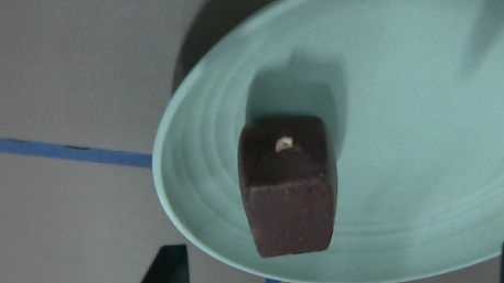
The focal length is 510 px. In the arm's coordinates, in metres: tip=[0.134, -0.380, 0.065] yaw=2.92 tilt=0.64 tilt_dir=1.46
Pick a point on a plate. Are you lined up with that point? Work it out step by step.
Plate: pixel (476, 84)
Where the gripper would land if lowered vertically: (330, 185)
Gap right in the picture: about 0.064 m
Gap up in the picture: about 0.006 m
Picture right, in the arm's axes = (cos(yaw), sin(yaw)) = (cos(2.92), sin(2.92)) = (-0.976, 0.220)
Picture up, in the arm's axes = (-sin(yaw), cos(yaw)) = (-0.220, -0.976)
Move = gap right * picture right + gap up * picture up = 0.064 * (-0.976, 0.220) + 0.006 * (-0.220, -0.976) = (-0.064, 0.008) m
Goal = tip + move = (0.134, -0.380) + (-0.064, 0.008) = (0.070, -0.372) m
Distance to move = sqrt((-0.064)^2 + 0.008^2) = 0.064 m
Lined up (within 0.02 m)? 0.064 >= 0.02, so no
